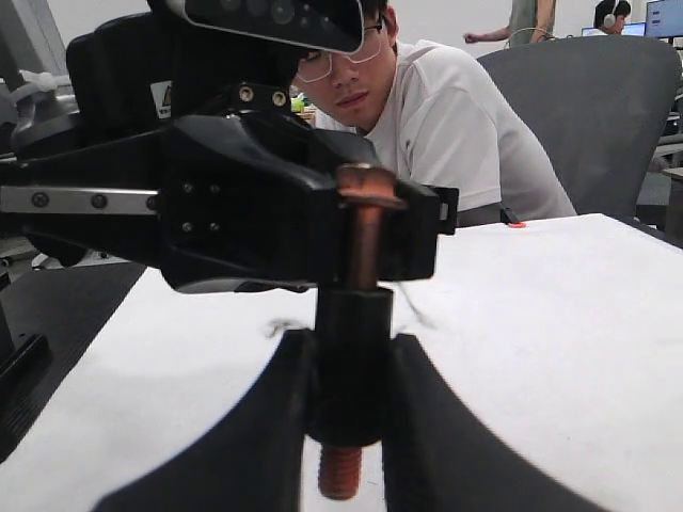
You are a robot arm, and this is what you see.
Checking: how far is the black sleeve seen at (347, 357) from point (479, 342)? 32 cm
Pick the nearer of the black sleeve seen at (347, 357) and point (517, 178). The black sleeve seen at (347, 357)
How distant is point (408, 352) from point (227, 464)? 5 cm
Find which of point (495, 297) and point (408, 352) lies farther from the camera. Point (495, 297)
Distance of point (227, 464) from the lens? 7 cm
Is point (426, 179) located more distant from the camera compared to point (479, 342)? Yes
